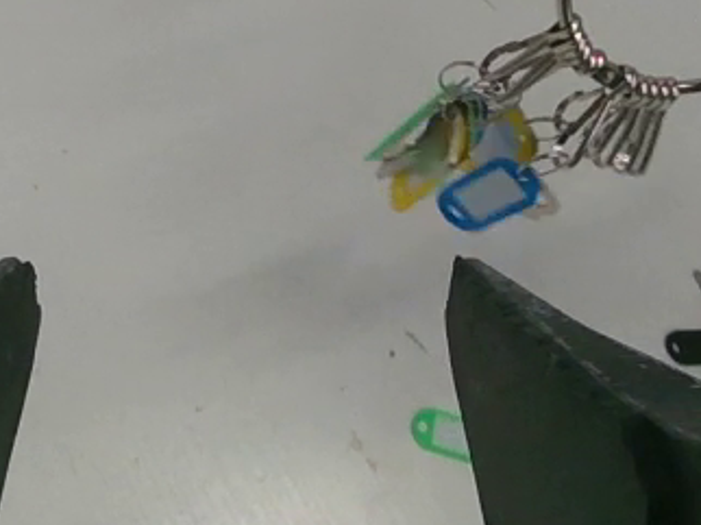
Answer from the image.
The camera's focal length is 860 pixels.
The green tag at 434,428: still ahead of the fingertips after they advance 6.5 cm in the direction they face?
Yep
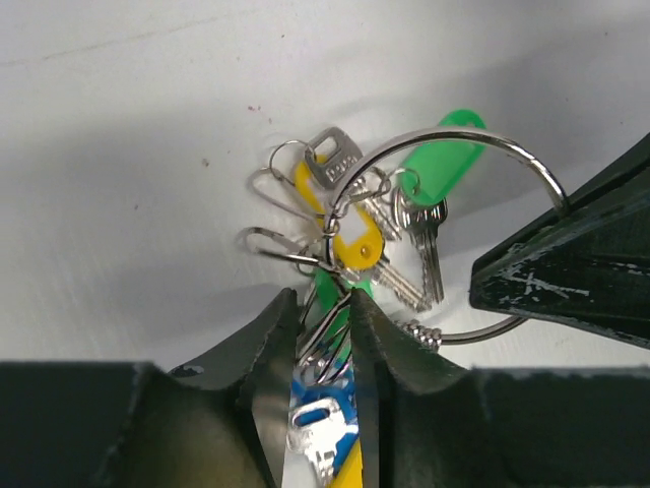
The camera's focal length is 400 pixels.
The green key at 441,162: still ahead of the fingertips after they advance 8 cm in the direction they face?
Nope
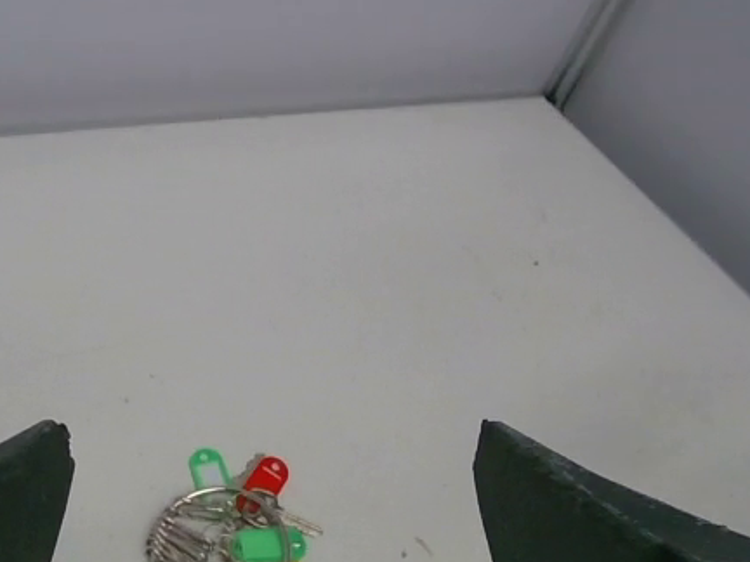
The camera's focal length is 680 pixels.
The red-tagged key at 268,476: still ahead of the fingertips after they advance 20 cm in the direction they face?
Nope
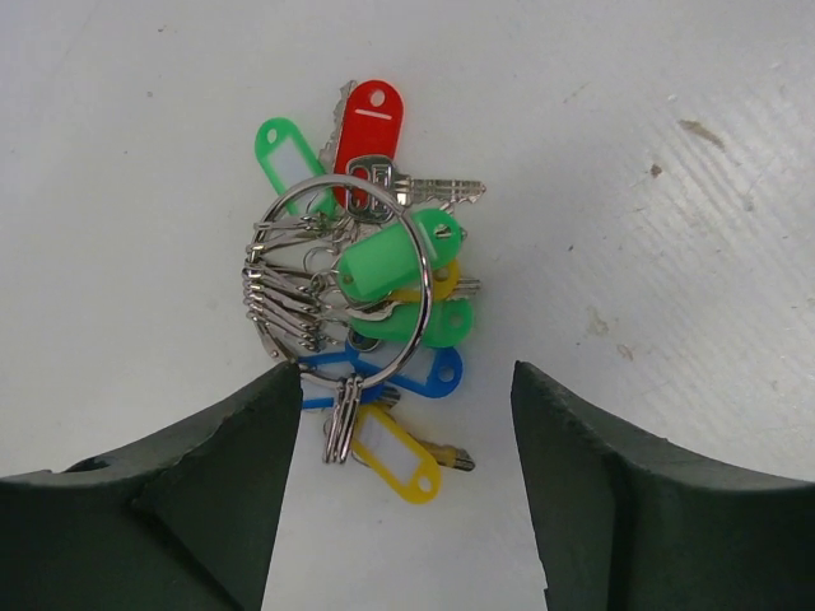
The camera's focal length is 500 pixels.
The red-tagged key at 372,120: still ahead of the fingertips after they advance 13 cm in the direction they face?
Nope
